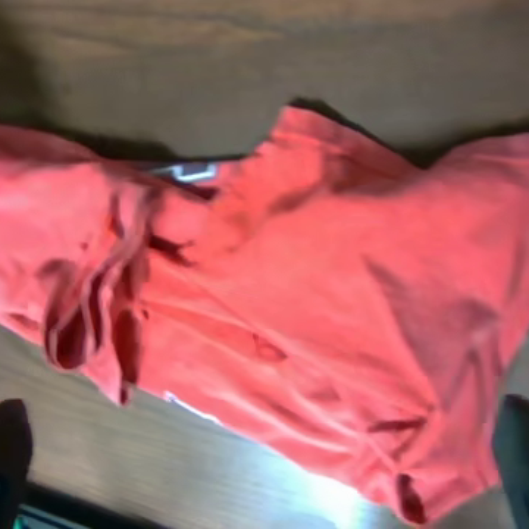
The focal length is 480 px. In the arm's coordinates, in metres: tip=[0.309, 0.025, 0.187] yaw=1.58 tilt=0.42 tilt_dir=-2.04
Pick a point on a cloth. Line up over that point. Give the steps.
Cloth: pixel (316, 300)
Going straight down, the gripper lands at: (377, 263)
Offset right in the image ≈ -0.032 m
Offset up in the image ≈ -0.026 m
Image right, in the arm's axes = (cos(yaw), sin(yaw)) = (cos(1.58), sin(1.58)) = (-0.009, 1.000)
Image up, in the arm's axes = (-sin(yaw), cos(yaw)) = (-1.000, -0.009)
Move = offset right × image right + offset up × image up = -0.032 × (-0.009, 1.000) + (-0.026) × (-1.000, -0.009) = (0.026, -0.032) m
Target = tip + move = (0.309, 0.025) + (0.026, -0.032) = (0.335, -0.007) m
Distance to move = √(0.026² + (-0.032)²) = 0.041 m
Already lined up (within 0.02 m)? 0.041 ≥ 0.02, so no
